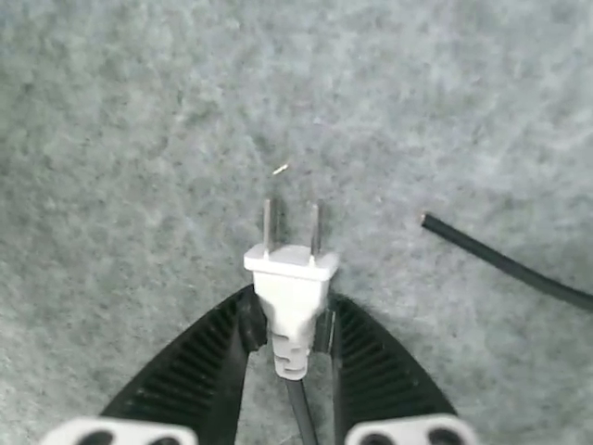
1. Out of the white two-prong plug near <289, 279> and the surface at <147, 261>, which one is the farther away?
My answer is the surface at <147, 261>.
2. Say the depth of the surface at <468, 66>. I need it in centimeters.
Maybe 9 cm.
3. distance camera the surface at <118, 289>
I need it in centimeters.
I'd say 14 cm.
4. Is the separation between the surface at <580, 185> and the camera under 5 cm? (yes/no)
no
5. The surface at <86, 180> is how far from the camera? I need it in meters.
Estimated at 0.12 m.
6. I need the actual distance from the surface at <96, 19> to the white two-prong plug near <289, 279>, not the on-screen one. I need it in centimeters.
Roughly 8 cm.
